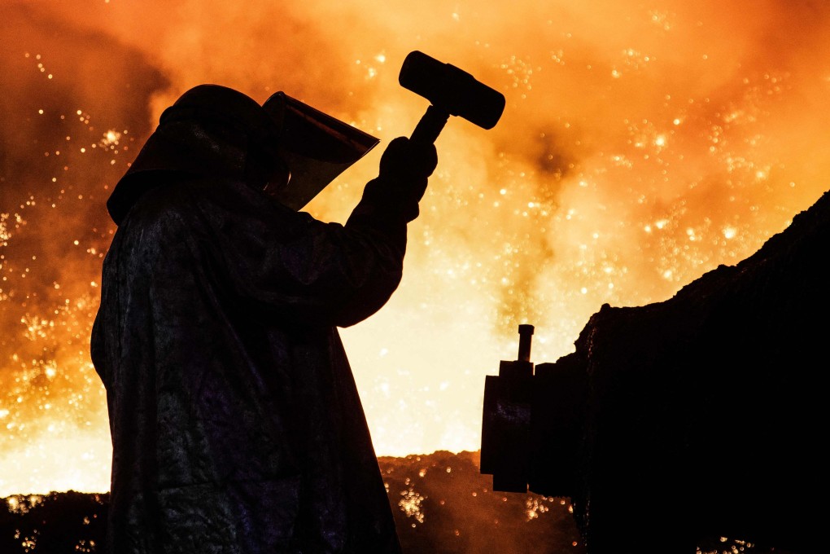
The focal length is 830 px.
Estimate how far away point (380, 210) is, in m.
1.359
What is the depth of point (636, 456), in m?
1.172
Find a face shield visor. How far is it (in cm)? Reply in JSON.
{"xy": [312, 147], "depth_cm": 162.2}
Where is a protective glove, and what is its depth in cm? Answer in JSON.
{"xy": [400, 179], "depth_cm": 138.9}
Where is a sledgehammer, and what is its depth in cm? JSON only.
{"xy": [448, 95], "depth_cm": 147.9}
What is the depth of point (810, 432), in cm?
98.5
